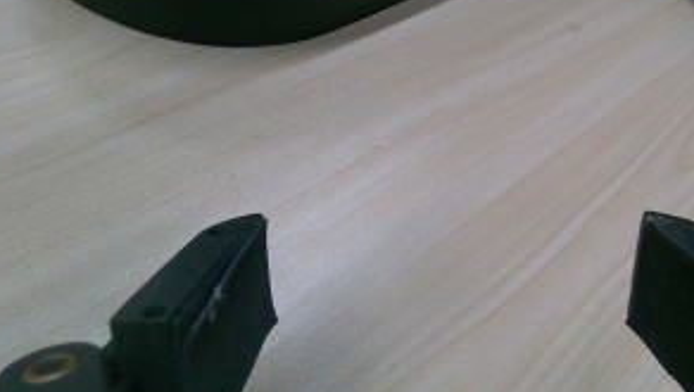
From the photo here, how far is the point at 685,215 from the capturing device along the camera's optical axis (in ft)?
0.610

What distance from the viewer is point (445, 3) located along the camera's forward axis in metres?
0.222

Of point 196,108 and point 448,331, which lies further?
point 196,108

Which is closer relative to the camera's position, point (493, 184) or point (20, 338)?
point (20, 338)

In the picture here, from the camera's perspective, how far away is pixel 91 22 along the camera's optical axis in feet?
0.588

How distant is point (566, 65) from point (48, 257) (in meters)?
0.202

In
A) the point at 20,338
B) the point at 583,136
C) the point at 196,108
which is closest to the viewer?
the point at 20,338

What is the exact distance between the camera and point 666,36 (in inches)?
9.65

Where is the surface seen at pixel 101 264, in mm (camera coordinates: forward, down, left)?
(140, 18, 63)

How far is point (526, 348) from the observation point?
0.147 m

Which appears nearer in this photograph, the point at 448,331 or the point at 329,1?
the point at 448,331

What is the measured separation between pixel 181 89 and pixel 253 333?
4.23 inches

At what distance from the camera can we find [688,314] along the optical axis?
75mm

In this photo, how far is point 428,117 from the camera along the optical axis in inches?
7.36

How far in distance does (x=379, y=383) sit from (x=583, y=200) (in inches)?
4.01

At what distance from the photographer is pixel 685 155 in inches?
8.00

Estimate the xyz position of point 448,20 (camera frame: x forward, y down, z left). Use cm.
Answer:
(21.7, -7.4, -4.3)

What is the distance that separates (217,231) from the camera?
0.302 ft

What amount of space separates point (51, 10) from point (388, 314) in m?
0.146

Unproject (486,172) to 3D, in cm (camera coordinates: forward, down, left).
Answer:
(17.8, -0.8, -4.9)

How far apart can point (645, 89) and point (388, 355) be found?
17.4cm

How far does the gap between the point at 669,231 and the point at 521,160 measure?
10.6cm

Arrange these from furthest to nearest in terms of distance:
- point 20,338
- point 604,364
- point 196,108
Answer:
1. point 196,108
2. point 604,364
3. point 20,338
